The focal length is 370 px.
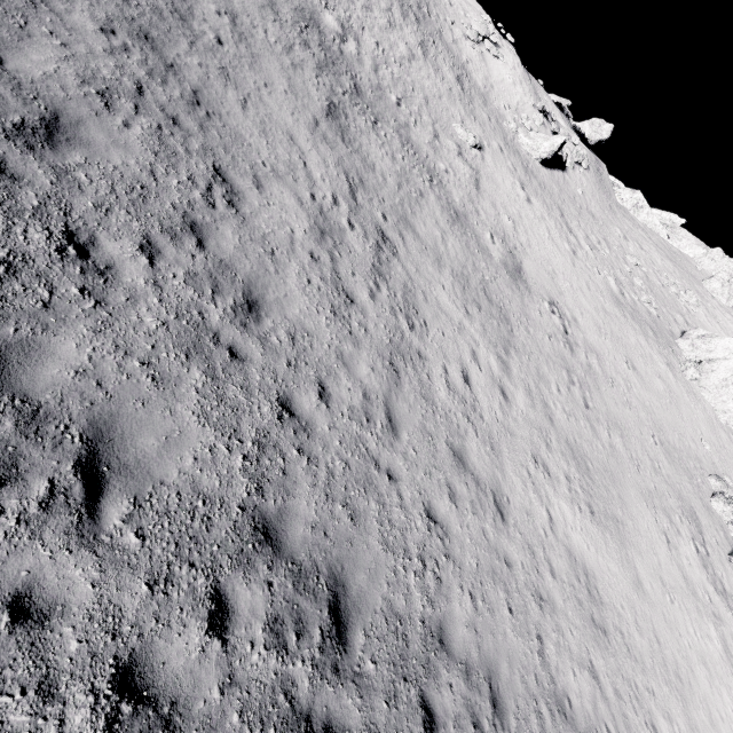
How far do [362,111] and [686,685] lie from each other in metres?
23.7

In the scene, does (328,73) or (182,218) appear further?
(328,73)

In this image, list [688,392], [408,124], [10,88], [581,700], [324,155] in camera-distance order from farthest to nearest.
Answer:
[688,392], [408,124], [324,155], [581,700], [10,88]

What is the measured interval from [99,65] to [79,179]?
3.37 meters

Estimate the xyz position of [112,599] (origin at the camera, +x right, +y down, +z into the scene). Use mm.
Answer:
(-2820, 2591, 4074)

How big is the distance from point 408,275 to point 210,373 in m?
8.25

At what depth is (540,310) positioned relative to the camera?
57.6 ft

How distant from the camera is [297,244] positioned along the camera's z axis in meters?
9.40

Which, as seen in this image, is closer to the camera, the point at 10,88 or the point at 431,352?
the point at 10,88

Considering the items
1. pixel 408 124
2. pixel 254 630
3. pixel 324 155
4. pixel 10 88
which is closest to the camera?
pixel 254 630

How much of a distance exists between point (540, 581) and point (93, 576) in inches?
393

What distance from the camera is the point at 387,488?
7719mm

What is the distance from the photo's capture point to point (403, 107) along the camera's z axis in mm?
18891

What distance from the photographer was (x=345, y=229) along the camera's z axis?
11.3 meters

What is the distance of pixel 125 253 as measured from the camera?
6023 mm

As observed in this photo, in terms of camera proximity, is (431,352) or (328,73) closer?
(431,352)

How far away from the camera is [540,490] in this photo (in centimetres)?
1157

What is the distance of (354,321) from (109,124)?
6272 mm

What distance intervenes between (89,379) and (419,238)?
40.3 feet

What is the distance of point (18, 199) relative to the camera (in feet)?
17.3

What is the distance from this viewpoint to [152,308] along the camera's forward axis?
5.93 m

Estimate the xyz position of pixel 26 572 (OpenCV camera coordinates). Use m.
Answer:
(-3.45, 2.09, 3.73)

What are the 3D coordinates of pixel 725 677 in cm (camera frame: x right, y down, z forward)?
(1212, 1049, 1237)
